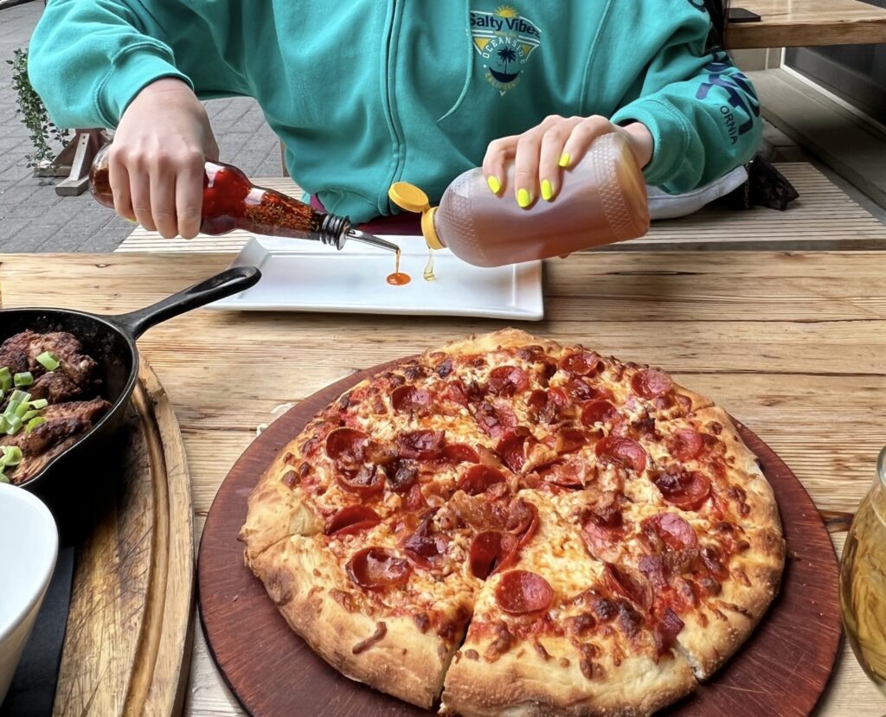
What's the physical length of the white rectangular plate at <369, 287>?
25.6 cm.

Need to know how long the yellow bottle cap at <418, 206> is before moving on.
6.5 cm.

What's the length of the vector from the yellow bottle cap at <418, 206> to the plastic honey bottle at <542, 224>?
13.1 cm.

Determine the physical width of the plastic honey bottle at <542, 224>.
7.2 cm.

